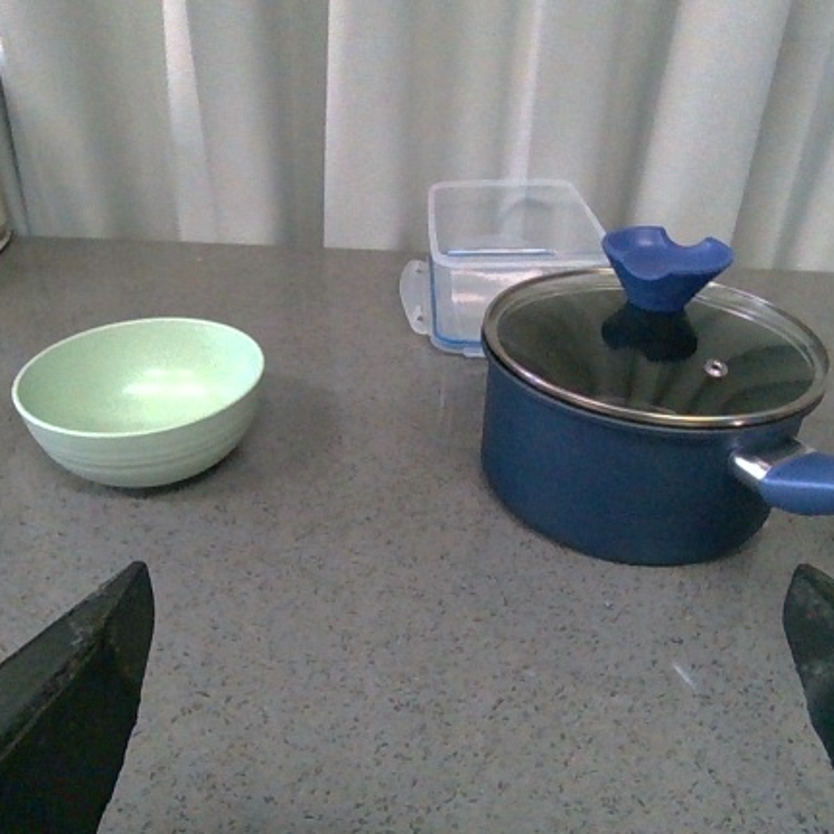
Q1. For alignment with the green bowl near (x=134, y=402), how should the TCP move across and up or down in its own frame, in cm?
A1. 17.1 centimetres left; 16.7 centimetres down

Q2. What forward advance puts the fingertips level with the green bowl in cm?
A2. 34.4 centimetres

